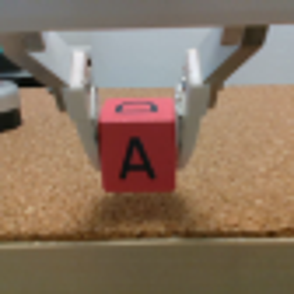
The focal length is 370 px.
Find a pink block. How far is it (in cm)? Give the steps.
Location: (138, 138)
Edge pixels: (103, 145), (173, 145)
Apparent size = 173 - 103 = 70 px
Physical size ≈ 3.3 cm
Depth = focal length * physical size / apparent size = 370 * 3.3 / 70 = 17.4 cm
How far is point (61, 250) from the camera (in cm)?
16.4
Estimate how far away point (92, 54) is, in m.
1.084
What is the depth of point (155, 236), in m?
0.165
